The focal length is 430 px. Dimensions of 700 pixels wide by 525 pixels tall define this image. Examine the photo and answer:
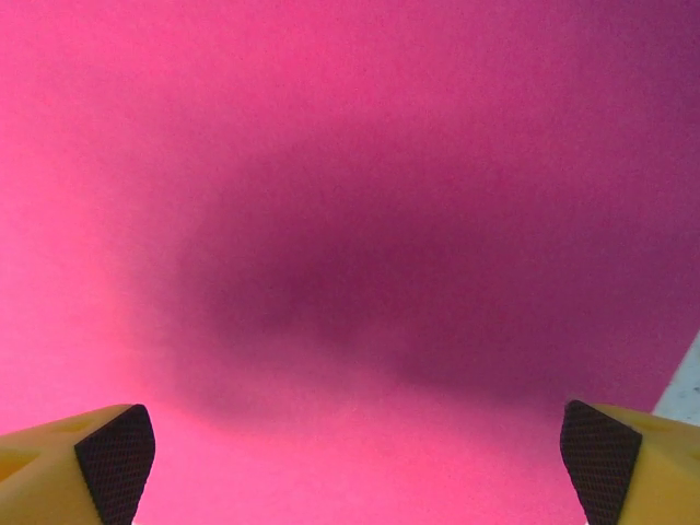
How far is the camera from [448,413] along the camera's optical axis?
11.6 cm

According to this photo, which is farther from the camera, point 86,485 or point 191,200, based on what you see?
point 191,200

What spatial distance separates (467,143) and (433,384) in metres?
0.062

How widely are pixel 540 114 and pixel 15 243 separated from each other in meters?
0.134

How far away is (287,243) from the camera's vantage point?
107mm

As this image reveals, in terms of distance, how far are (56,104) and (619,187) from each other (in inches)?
5.37

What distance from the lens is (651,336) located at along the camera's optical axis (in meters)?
0.110

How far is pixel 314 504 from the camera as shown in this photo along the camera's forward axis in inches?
4.88

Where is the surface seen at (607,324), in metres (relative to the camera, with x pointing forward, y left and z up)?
(0.109, -0.066, -0.015)

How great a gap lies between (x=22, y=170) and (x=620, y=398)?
0.165 metres

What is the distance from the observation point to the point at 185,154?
103mm

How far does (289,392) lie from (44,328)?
0.224 feet

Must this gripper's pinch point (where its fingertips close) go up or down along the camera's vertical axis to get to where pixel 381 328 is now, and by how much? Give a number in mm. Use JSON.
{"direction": "up", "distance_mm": 19}

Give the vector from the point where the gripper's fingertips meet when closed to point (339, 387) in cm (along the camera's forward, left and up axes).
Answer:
(2.3, 0.5, 0.2)

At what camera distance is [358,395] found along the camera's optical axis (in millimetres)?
116

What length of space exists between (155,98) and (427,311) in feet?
0.275

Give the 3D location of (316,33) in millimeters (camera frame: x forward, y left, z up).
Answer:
(96, 8, 53)

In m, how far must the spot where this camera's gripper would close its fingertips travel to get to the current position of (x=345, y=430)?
0.028

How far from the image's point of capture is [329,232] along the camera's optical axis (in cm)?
10.6

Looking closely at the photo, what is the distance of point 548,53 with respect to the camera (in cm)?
9.6

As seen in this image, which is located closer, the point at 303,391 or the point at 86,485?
the point at 86,485

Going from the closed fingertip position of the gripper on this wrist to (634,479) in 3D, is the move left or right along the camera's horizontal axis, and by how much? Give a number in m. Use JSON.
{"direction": "right", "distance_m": 0.046}

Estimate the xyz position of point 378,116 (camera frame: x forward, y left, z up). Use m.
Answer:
(0.100, -0.006, 0.035)

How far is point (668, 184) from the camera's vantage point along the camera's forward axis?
0.333ft

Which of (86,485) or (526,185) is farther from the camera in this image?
(526,185)
